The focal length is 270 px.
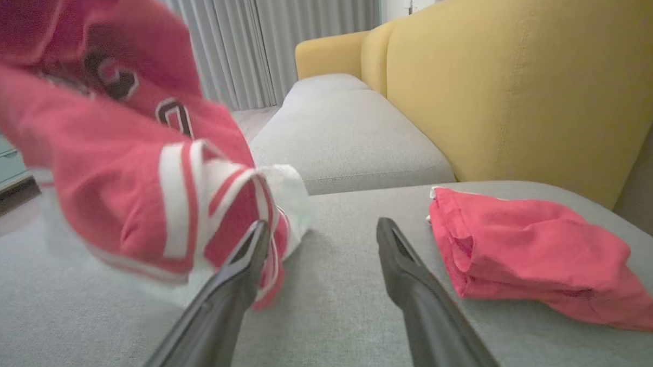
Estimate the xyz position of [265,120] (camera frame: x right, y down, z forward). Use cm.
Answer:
(-65.5, -66.8, 290.1)

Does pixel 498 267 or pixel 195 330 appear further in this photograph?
pixel 498 267

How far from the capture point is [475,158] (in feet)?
1.894

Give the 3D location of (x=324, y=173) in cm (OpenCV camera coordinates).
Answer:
(-0.4, -2.1, 59.5)

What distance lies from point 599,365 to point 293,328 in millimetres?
215

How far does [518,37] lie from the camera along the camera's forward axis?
455 mm

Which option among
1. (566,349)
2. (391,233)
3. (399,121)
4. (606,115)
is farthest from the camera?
(399,121)

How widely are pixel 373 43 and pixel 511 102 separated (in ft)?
4.965

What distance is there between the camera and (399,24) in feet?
4.360

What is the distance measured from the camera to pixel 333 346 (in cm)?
19.2

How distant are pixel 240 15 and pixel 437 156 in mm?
3508

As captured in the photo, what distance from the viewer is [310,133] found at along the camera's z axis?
78.1 cm

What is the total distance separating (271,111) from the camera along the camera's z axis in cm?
332.7

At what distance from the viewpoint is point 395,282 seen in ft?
0.274

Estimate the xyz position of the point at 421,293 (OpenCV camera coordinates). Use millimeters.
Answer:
(26, 31, 73)

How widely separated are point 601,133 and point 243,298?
2.204 feet

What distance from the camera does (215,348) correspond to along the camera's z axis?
59mm

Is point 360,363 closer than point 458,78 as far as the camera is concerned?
Yes

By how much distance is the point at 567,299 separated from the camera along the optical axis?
7.12 inches

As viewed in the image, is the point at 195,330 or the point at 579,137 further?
the point at 579,137

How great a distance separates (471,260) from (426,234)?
0.107 metres

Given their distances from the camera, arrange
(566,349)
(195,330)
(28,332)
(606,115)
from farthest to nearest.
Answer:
(606,115) > (28,332) > (566,349) > (195,330)

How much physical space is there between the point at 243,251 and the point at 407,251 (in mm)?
57
